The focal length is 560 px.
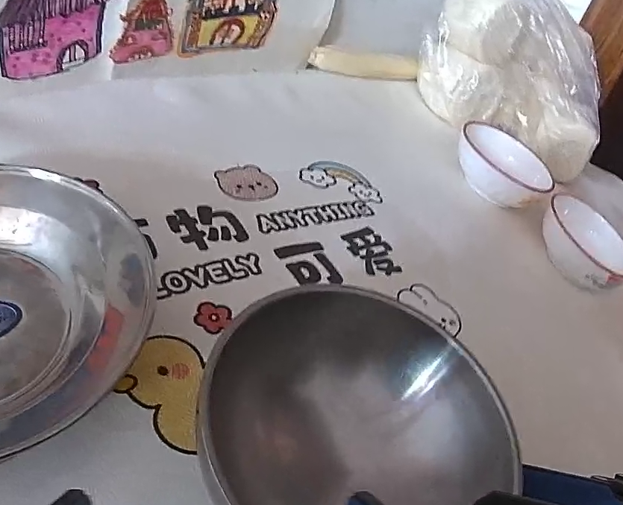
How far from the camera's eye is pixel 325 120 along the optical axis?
442mm

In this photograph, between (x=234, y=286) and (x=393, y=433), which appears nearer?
(x=393, y=433)

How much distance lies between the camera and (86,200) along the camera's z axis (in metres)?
0.237

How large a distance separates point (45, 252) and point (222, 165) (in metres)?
0.145

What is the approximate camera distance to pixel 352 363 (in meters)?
0.201

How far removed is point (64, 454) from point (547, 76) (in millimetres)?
506

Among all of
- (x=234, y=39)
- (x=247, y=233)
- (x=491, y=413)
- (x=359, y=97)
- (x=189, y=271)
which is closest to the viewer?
(x=491, y=413)

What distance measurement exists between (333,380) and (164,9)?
31.1 cm

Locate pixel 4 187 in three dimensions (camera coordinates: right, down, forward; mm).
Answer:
(-142, -37, 235)

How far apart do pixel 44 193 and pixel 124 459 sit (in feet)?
0.424

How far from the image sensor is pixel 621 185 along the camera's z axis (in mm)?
600

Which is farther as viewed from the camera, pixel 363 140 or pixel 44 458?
pixel 363 140

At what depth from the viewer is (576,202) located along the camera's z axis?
441 mm

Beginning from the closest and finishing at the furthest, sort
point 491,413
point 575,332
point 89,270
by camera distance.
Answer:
point 491,413 → point 89,270 → point 575,332

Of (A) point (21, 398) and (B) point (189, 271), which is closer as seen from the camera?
(A) point (21, 398)

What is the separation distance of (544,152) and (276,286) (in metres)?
0.363

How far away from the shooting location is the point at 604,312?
0.404 metres

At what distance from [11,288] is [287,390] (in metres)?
0.130

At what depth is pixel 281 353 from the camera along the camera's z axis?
0.187m

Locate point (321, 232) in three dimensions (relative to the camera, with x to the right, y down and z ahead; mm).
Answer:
(6, -12, 335)

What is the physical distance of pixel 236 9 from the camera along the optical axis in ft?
1.364

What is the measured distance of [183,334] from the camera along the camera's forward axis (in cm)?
24.6

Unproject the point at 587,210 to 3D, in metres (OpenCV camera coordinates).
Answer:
(0.239, -0.047, 0.443)
